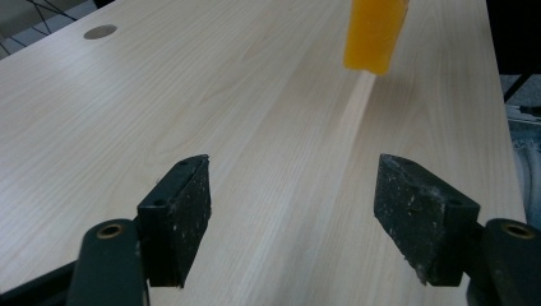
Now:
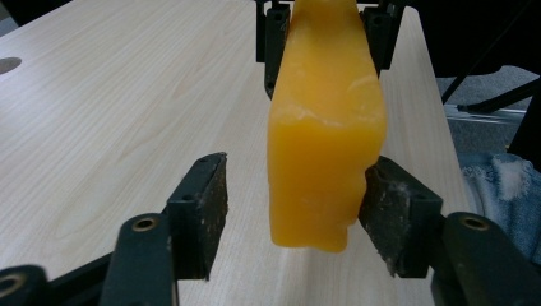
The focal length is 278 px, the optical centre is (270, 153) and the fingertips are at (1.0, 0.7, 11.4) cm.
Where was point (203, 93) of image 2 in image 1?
[270, 57]
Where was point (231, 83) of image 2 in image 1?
[295, 50]
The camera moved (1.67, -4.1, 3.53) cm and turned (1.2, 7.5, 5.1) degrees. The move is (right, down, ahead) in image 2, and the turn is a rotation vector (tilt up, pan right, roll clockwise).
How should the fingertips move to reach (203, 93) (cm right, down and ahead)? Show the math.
Match in image 1: (270, 57)
Lens distortion: small
Without the rotation = (270, 57) rotated by (-1.2, -7.5, -5.1) degrees = (225, 64)
Disparity in y = 64 − 93 = -29 px
Pixels from centre = 64 − 153 = -89 px
Depth = (focal length × move down − pixels from centre × move ahead) ÷ disparity = (278 × (-4.1) − (-89) × 3.53) ÷ (-29) = (-1139.8 − (-314.17)) ÷ (-29) = -825.63 ÷ (-29) = 28.5 cm
Right of the camera = (x − centre x) × depth ÷ focal length = (203 − 270) × 28.5 ÷ 278 = -6.9 cm
Down from the camera = (y − centre y) × depth ÷ focal length = (93 − 153) × 28.5 ÷ 278 = -6.2 cm
Offset = (right, down, depth) − fingertips = (-6.9, -6.2, 28.5) − (1.0, 0.7, 11.4) = (-7.9, -6.9, 17.1) cm
Would closing now pinch that exact spot? no
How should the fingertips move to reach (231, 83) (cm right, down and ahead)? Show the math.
Match in image 1: (295, 50)
Lens distortion: small
Without the rotation = (295, 50) rotated by (-1.2, -7.5, -5.1) degrees = (250, 56)
Disparity in y = 56 − 83 = -27 px
Pixels from centre = 56 − 153 = -97 px
Depth = (focal length × move down − pixels from centre × move ahead) ÷ disparity = (278 × (-4.1) − (-97) × 3.53) ÷ (-27) = (-1139.8 − (-342.41)) ÷ (-27) = -797.39 ÷ (-27) = 29.5 cm
Right of the camera = (x − centre x) × depth ÷ focal length = (231 − 270) × 29.5 ÷ 278 = -4.1 cm
Down from the camera = (y − centre y) × depth ÷ focal length = (83 − 153) × 29.5 ÷ 278 = -7.4 cm
Offset = (right, down, depth) − fingertips = (-4.1, -7.4, 29.5) − (1.0, 0.7, 11.4) = (-5.1, -8.1, 18.1) cm
Would closing now pinch that exact spot? no
